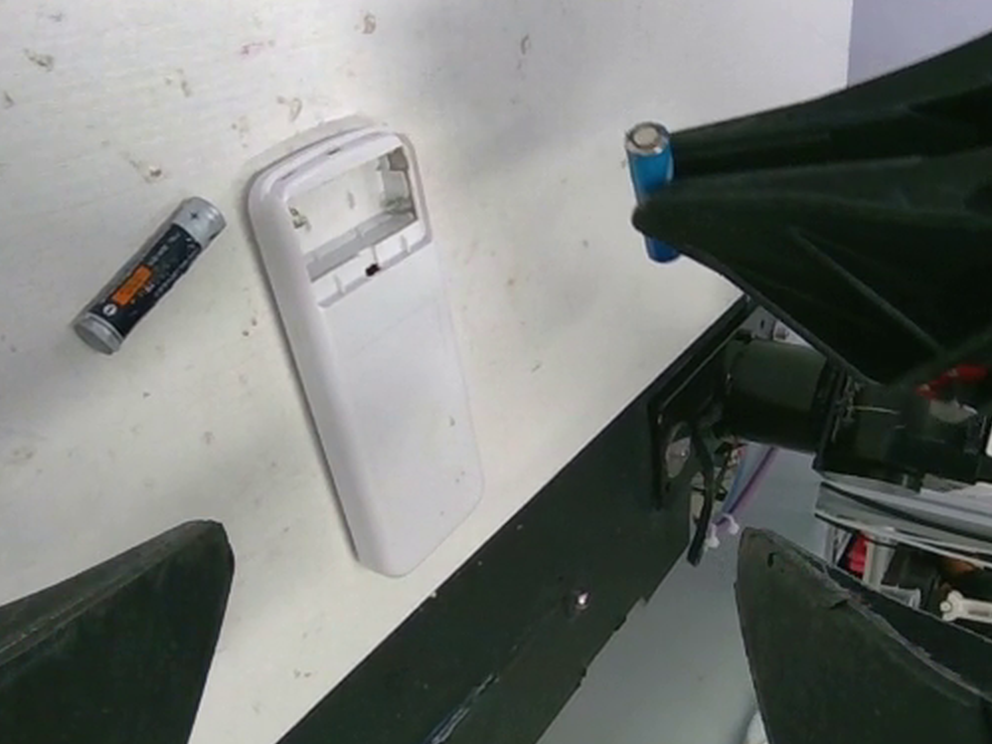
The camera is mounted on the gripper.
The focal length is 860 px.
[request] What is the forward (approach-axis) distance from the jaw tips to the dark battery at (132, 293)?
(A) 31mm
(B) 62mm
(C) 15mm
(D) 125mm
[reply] (B)
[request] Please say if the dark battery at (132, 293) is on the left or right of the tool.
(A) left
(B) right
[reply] (A)
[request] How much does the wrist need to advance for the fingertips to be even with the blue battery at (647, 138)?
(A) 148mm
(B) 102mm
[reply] (B)
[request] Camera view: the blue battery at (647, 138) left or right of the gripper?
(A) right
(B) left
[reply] (A)
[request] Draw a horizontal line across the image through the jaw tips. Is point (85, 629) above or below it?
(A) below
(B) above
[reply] (A)
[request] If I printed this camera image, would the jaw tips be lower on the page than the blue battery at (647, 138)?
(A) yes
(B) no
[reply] (A)
